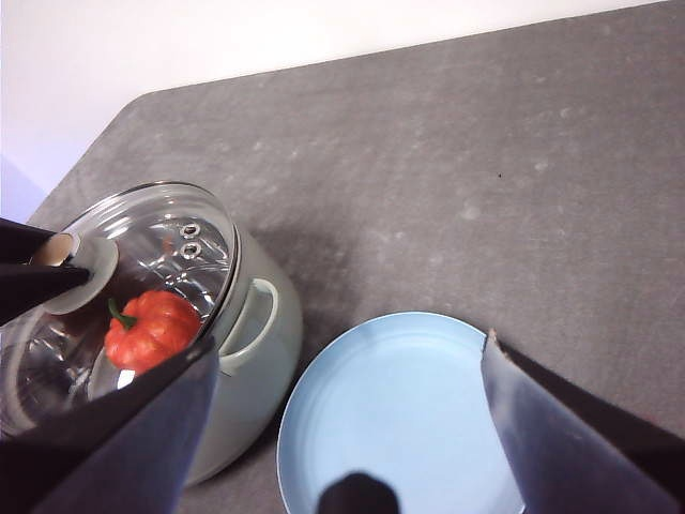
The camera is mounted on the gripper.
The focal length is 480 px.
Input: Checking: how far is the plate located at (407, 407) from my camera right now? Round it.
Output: I'd estimate 15 in.
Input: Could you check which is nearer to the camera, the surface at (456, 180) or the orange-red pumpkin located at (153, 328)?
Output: That would be the orange-red pumpkin located at (153, 328).
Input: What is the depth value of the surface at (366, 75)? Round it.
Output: Around 29 in.
